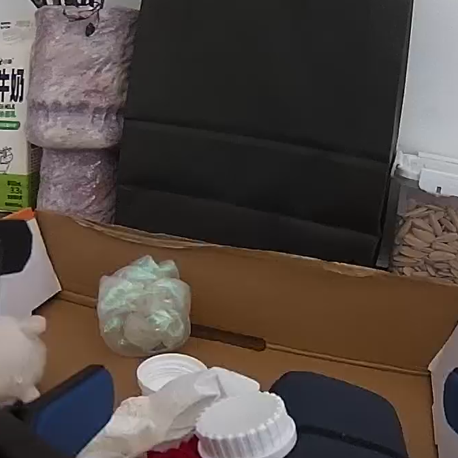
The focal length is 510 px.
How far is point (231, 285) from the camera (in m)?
0.34
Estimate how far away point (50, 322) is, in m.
0.34
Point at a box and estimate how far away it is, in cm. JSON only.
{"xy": [8, 159], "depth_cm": 53.5}
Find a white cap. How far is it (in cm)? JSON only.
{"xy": [247, 433], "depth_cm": 18.5}
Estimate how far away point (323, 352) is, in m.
0.34
